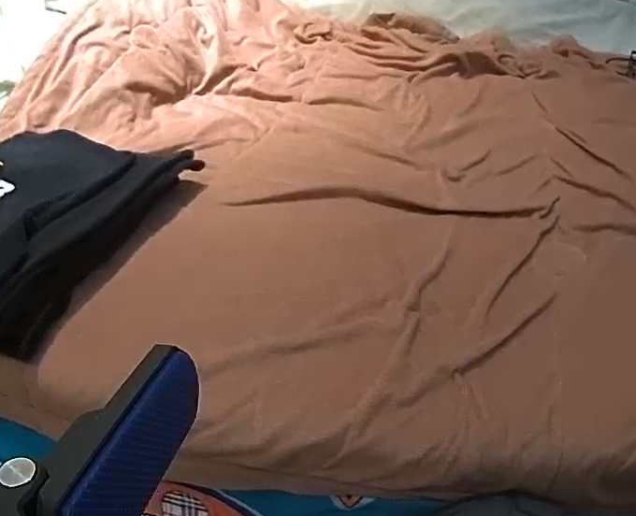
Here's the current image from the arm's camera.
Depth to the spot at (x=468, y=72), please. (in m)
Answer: I'd estimate 0.908 m.
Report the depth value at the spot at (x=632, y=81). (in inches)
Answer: Maybe 33.9 in.
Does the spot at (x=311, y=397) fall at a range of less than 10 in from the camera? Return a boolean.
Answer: false
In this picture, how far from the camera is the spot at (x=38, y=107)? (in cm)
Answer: The depth is 78.7 cm.
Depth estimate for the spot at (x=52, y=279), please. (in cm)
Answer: 44.5 cm from the camera.
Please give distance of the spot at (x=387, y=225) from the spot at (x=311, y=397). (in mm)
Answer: Roughly 232 mm in a straight line.
